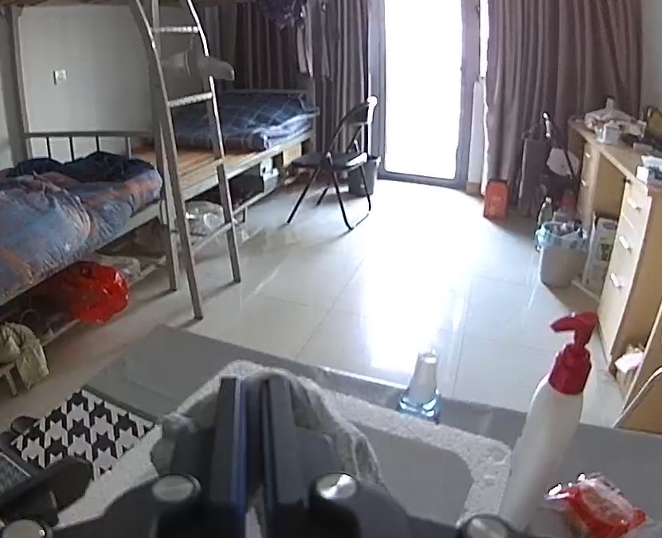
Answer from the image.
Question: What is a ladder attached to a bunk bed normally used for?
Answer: It is normally used for climbing up to and down from the upper bunk.

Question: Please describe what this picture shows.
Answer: The picture shows a dormitory-style room with beds along the left side, a desk with drawers on the right and a bright glass door at the back, seen from behind a dark gripper above a grey surface holding several items.

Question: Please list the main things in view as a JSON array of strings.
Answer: ["bunk beds", "metal ladder", "folding chair", "curtains", "glass door", "wooden desk with drawers", "waste bins", "red plastic bag", "white pump bottle with a red top", "clear bottle", "red packet", "black and white patterned item", "grey cloth", "gripper"]

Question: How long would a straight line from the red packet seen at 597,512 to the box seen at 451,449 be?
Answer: approximately 0.2 meters

